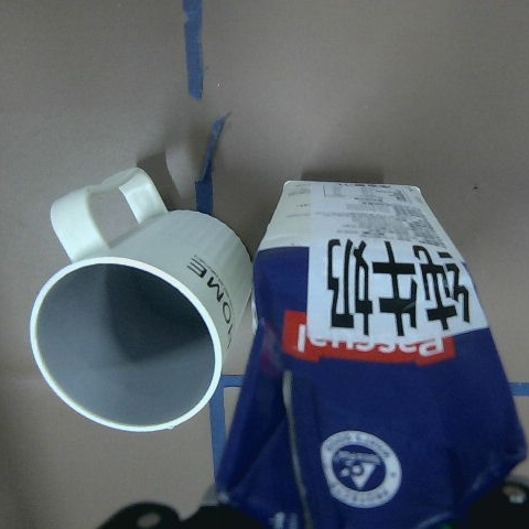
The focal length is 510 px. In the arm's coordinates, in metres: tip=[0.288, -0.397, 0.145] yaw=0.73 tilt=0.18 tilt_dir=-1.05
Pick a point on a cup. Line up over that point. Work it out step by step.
Cup: pixel (135, 322)
Spot straight below the gripper: (353, 288)
Offset right in the image ≈ -0.121 m
Offset up in the image ≈ -0.008 m
Image right, in the arm's axes = (cos(yaw), sin(yaw)) = (cos(0.73), sin(0.73)) = (0.745, 0.667)
Image up, in the arm's axes = (-sin(yaw), cos(yaw)) = (-0.667, 0.745)
Move = offset right × image right + offset up × image up = -0.121 × (0.745, 0.667) + (-0.008) × (-0.667, 0.745) = (-0.085, -0.087) m
Target = tip + move = (0.288, -0.397) + (-0.085, -0.087) = (0.203, -0.484) m
Distance to move = √((-0.085)² + (-0.087)²) = 0.122 m
Lined up before moving (within 0.02 m)? 0.122 ≥ 0.02, so no
